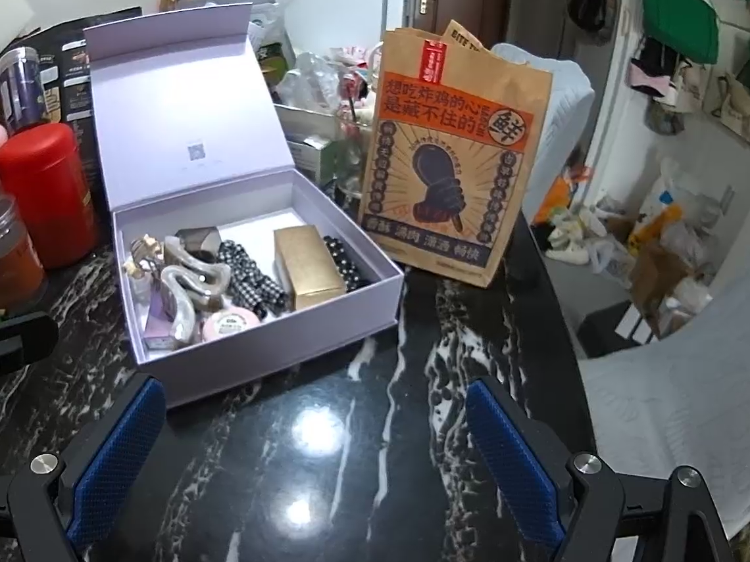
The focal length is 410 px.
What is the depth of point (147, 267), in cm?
35.5
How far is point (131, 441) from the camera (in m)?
0.088
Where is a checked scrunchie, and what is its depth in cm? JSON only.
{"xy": [246, 275], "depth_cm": 37.8}
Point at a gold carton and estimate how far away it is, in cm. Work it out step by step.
Pixel: (308, 265)
Edges: (279, 274), (330, 254)
Size in the image = sqrt((330 - 279)^2 + (274 - 254)^2) = 55 px
Physical size: about 5.0 cm
Depth = focal length * physical size / size in the image = 410 * 5.0 / 55 = 37.3 cm
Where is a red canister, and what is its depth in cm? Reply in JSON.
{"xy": [49, 192], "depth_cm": 35.7}
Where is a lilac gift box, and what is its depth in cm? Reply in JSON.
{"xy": [325, 334], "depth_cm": 32.4}
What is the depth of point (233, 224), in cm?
47.9
